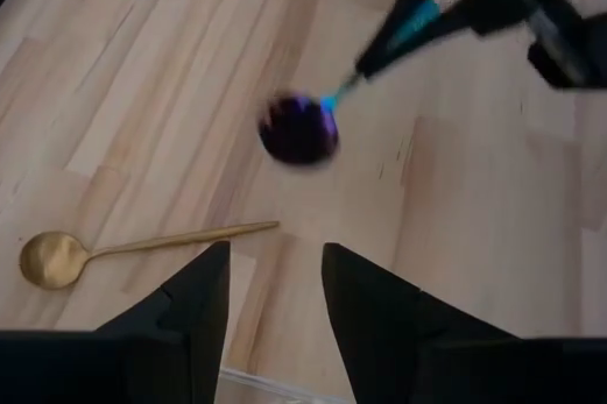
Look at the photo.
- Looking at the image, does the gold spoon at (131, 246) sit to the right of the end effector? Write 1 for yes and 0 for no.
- 0
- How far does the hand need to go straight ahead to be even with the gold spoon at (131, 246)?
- 0.145 m.
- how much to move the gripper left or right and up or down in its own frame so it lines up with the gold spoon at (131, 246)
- 0.094 m left; 0.069 m down.
